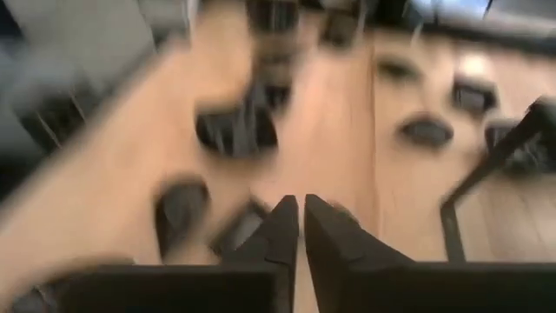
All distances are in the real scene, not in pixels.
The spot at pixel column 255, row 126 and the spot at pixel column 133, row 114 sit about 0.158 metres from each other.
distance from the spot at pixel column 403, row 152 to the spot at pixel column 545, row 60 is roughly 0.422 metres
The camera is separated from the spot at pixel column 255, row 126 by 0.316 metres.
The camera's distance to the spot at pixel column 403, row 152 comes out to 0.339 metres.
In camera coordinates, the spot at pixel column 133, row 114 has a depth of 0.347 metres.
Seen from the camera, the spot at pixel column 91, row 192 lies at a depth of 0.272 metres.
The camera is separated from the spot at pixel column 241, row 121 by 0.320 metres.
